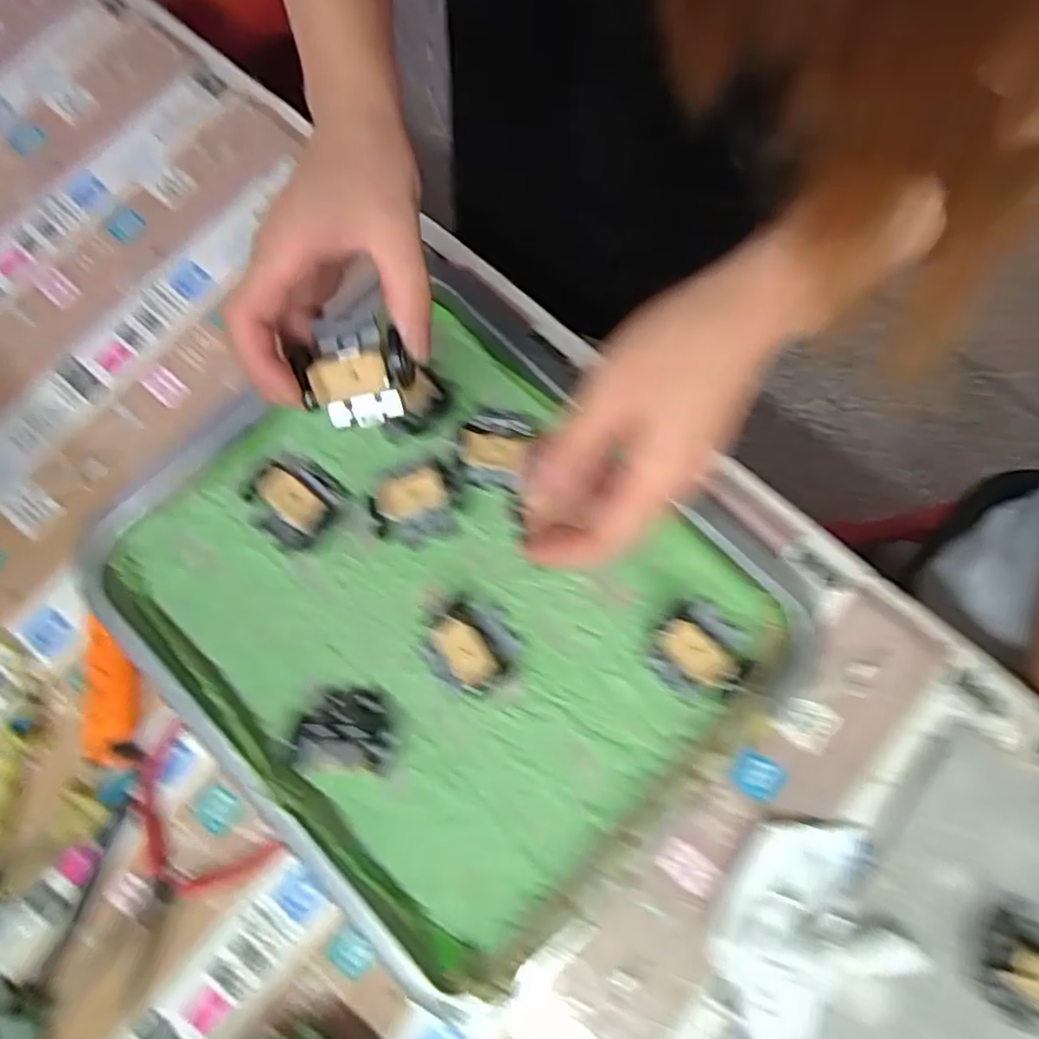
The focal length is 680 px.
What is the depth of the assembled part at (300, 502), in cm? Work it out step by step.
Endpoints: (254, 471), (330, 529)
Real size ≈ 5.1 cm
Size in pixels = √((330 − 254)² + (529 − 471)²) = 96 px
Distance from the camera = focal length × real size ÷ size in pixels = 680 × 5.1 ÷ 96 = 36.1 cm
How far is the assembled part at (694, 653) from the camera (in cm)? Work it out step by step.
Endpoints: (651, 662), (752, 663)
Real size ≈ 5.0 cm
Size in pixels = √((752 − 651)² + (663 − 662)²) = 101 px
Distance from the camera = focal length × real size ÷ size in pixels = 680 × 5.0 ÷ 101 = 33.7 cm
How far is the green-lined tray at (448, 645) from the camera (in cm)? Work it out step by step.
Endpoints: (240, 418), (652, 815)
Real size ≈ 29.5 cm
Size in pixels = √((652 − 240)² + (815 − 418)²) = 572 px
Distance from the camera = focal length × real size ÷ size in pixels = 680 × 29.5 ÷ 572 = 35.1 cm
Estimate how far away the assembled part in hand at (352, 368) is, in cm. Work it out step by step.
Endpoints: (302, 396), (416, 363)
Real size ≈ 5.1 cm
Size in pixels = √((416 − 302)² + (396 − 363)²) = 119 px
Distance from the camera = focal length × real size ÷ size in pixels = 680 × 5.1 ÷ 119 = 29.1 cm
